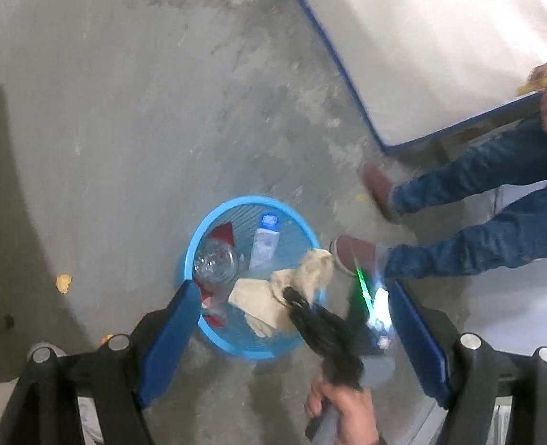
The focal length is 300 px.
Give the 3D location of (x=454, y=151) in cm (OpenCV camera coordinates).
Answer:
(105.2, -41.0, 145.5)

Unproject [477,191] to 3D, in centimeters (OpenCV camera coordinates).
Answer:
(59.0, -8.6, 70.6)

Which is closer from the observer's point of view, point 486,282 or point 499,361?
point 499,361

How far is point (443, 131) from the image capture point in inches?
34.74

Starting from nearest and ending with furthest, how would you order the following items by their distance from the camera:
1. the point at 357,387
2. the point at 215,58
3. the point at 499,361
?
the point at 499,361
the point at 357,387
the point at 215,58

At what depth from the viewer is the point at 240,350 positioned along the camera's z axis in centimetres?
38.7

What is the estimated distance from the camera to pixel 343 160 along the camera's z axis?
926 millimetres

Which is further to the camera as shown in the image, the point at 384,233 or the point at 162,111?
the point at 384,233

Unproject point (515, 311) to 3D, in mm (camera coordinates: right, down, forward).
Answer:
(1339, 525, 1188)

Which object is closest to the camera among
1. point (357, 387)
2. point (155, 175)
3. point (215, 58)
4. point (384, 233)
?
point (357, 387)

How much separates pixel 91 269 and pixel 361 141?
3.059 ft

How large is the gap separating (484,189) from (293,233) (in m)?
0.60

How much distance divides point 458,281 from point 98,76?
173.8 centimetres

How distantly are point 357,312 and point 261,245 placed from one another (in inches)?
8.92

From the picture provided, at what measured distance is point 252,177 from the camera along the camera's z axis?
28.34 inches

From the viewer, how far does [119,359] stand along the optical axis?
0.07 metres

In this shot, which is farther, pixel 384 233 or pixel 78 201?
pixel 384 233

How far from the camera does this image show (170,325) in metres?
0.09

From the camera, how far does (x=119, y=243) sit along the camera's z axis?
0.52 meters

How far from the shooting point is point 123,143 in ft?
1.82

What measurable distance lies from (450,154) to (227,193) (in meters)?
1.42

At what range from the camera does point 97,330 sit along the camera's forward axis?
18.10 inches

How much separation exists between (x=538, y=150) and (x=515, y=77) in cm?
34.7
